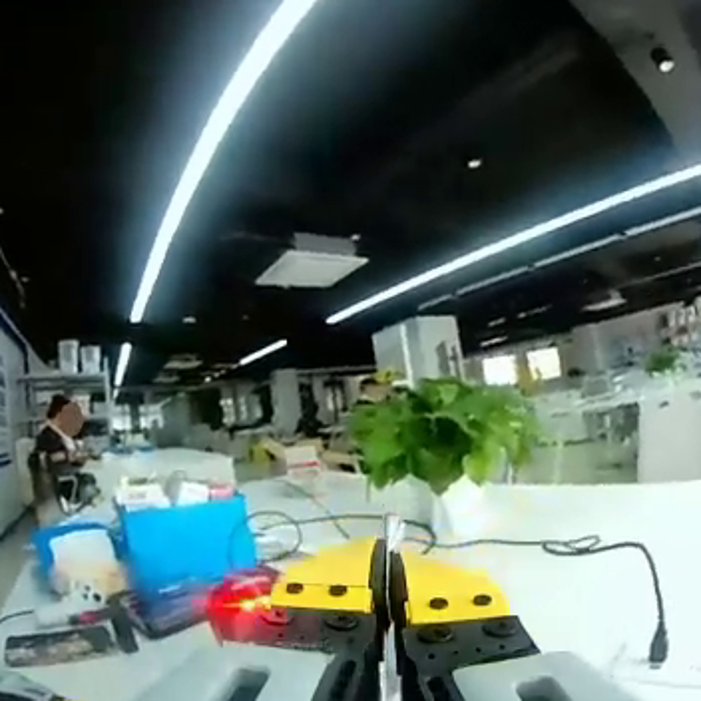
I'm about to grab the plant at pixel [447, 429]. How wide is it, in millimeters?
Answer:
around 184 mm
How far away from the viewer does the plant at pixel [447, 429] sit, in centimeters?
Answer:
around 72.1 cm
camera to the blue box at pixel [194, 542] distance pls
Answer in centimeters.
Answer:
around 54.9 cm
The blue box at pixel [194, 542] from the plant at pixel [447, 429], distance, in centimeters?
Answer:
around 46.9 cm
